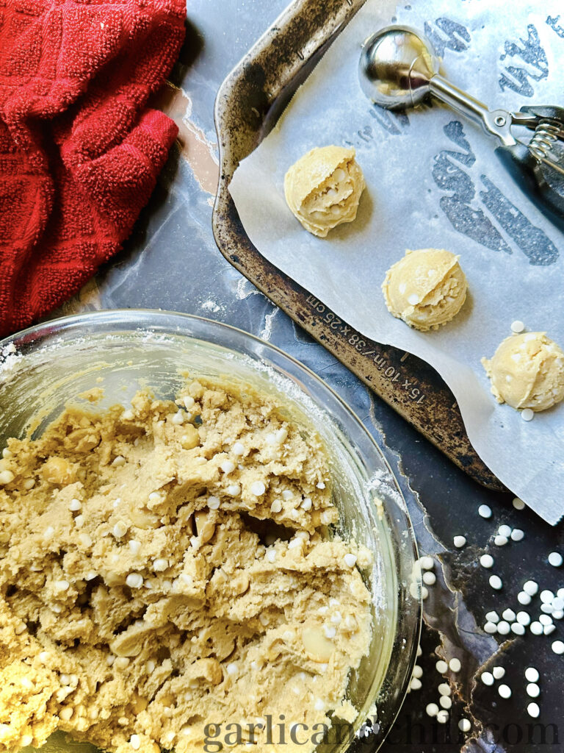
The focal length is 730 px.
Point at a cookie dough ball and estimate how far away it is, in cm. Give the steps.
Position in the image: (324, 188)
Endpoints: (310, 232), (338, 146)
Size in the image = √((338 − 310)² + (232 − 146)²) = 90 px
Real size ≈ 4.4 cm
Distance from the camera = focal length × real size ÷ size in the image = 730 × 4.4 ÷ 90 = 35.7 cm
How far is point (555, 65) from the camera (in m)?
0.361
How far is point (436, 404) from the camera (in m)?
0.359
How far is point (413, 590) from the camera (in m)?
0.323
